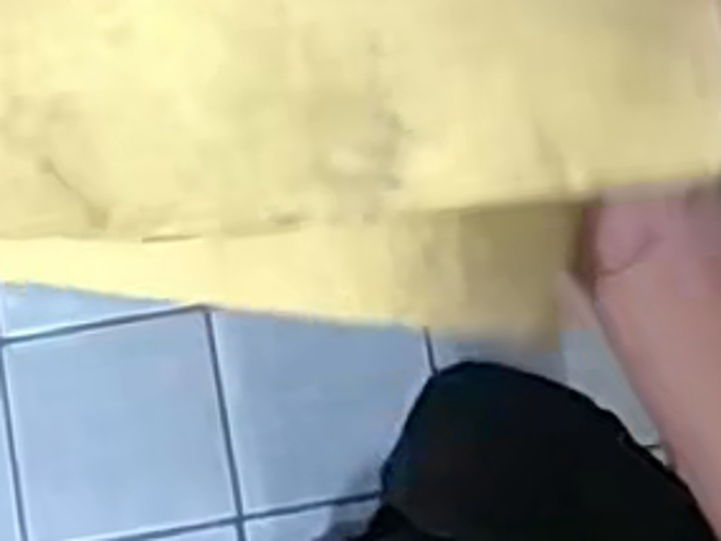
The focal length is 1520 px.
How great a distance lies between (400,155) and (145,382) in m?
1.14

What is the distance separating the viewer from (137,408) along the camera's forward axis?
4.725 ft

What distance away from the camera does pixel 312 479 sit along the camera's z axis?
1379 millimetres

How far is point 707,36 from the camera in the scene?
34.4 centimetres

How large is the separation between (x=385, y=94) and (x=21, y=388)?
1123 mm

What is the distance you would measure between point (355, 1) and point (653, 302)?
0.15 meters

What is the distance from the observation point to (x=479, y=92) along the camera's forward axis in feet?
1.11

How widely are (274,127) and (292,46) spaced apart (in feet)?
0.06

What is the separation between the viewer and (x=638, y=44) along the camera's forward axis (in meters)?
0.34

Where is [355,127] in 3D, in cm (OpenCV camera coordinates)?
(-0.1, -3.2, 33.8)

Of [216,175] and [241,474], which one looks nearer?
[216,175]

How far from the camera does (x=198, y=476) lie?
1.42 m

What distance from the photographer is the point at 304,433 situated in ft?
4.55

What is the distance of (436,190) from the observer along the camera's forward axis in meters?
0.34

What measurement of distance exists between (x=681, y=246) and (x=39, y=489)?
1050mm

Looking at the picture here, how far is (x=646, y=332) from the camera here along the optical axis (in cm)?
43.8

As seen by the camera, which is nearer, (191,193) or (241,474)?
(191,193)

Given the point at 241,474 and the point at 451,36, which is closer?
the point at 451,36

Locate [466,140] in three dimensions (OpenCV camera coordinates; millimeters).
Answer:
(23, -29, 337)

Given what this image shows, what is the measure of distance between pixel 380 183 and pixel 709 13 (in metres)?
0.09

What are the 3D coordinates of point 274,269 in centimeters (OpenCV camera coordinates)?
(-2.0, 0.0, 35.8)
